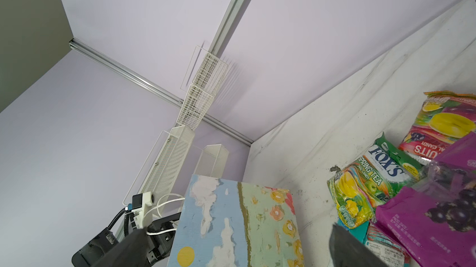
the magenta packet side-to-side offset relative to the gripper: 8.8 in right.
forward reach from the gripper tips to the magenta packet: 3.1 in.
